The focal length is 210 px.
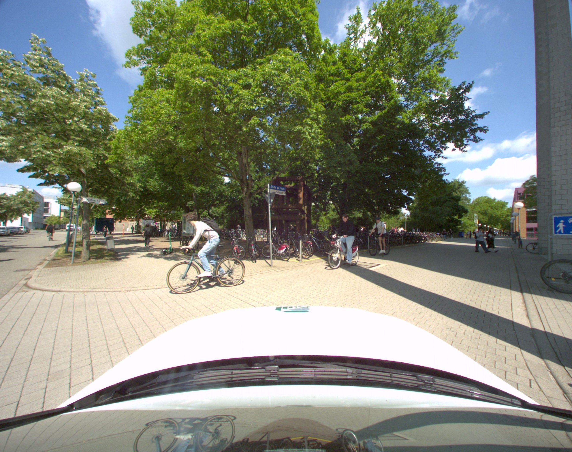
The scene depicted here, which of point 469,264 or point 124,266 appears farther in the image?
point 469,264

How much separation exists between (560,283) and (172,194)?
68.0 ft

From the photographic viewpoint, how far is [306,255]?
9169mm

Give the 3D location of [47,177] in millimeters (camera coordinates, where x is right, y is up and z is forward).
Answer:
(-18588, 3543, 16431)

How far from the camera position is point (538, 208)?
1276 centimetres

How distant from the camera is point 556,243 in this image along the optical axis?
8890 mm

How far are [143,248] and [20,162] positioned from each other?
10.8 metres

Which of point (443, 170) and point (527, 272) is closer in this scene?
point (527, 272)

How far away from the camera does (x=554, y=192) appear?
29.3 feet

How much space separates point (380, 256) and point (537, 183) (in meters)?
11.5

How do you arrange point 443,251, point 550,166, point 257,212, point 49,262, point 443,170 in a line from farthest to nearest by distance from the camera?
point 257,212, point 443,170, point 443,251, point 550,166, point 49,262

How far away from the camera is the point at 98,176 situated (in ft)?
33.1

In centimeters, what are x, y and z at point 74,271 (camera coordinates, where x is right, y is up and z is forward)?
(-714, -152, 710)

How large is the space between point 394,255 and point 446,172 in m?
14.0

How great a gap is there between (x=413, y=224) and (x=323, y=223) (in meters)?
21.6

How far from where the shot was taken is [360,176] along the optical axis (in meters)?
13.0

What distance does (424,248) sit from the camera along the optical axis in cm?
1562

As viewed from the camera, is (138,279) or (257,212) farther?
(257,212)

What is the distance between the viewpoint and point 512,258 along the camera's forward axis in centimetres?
1107

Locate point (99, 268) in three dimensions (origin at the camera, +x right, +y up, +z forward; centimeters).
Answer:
(-677, -152, 759)

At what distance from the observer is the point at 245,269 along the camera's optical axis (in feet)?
22.8

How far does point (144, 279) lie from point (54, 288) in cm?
181

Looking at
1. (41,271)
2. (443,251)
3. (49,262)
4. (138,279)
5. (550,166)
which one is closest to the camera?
(138,279)
